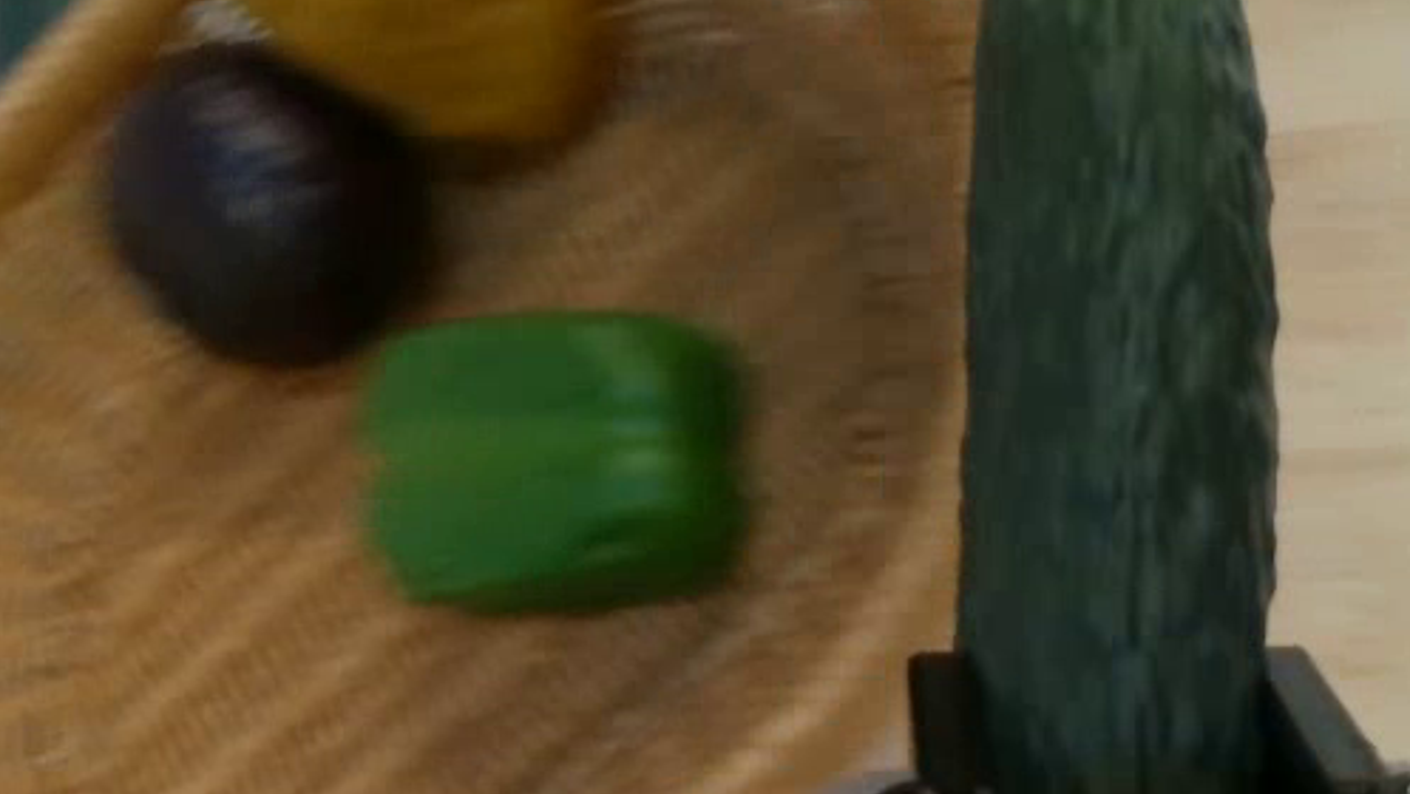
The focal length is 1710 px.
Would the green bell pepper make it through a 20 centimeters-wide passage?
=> Yes.
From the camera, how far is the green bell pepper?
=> 36.4 centimeters.
